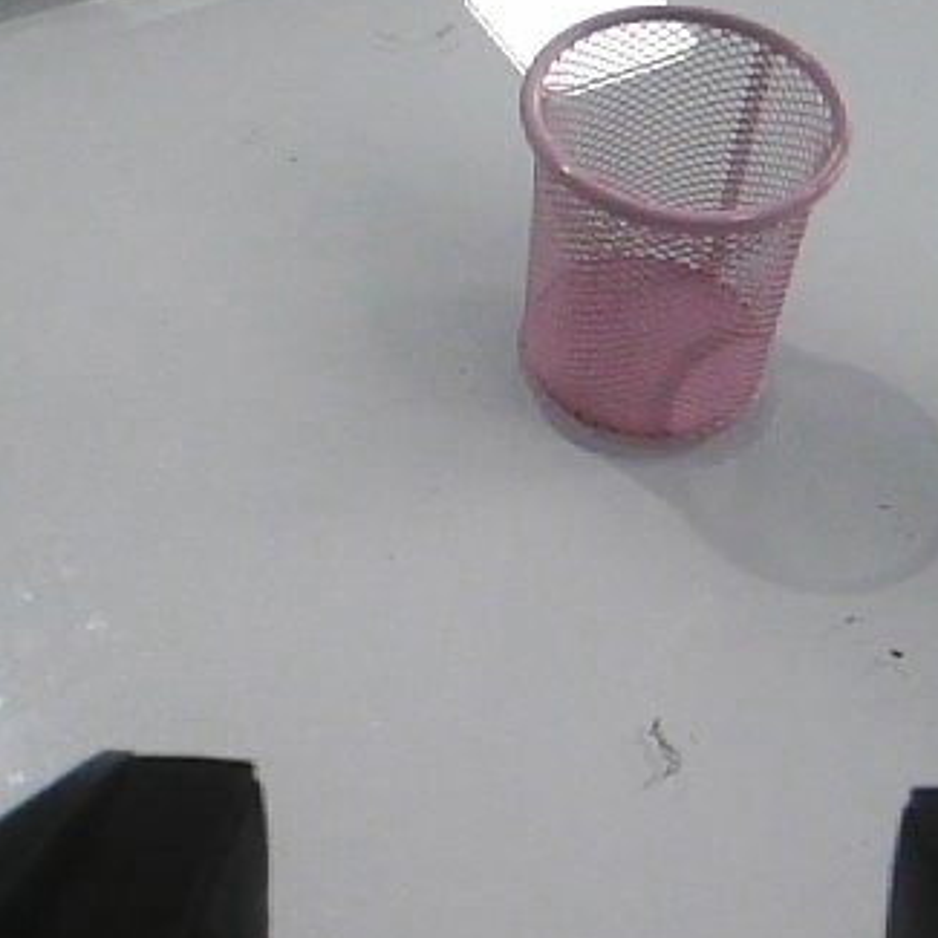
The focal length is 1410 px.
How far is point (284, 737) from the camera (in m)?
0.376
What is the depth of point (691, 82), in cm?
41.8
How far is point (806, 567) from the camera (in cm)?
42.1
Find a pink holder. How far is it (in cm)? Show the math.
Position in the image: (685, 128)
Edge pixels: (681, 440), (686, 10)
Size in pixels = √((686 − 681)² + (440 − 10)²) = 430 px
Real size ≈ 12.4 cm
Depth = focal length × real size / size in pixels = 1410 × 12.4 / 430 = 40.7 cm
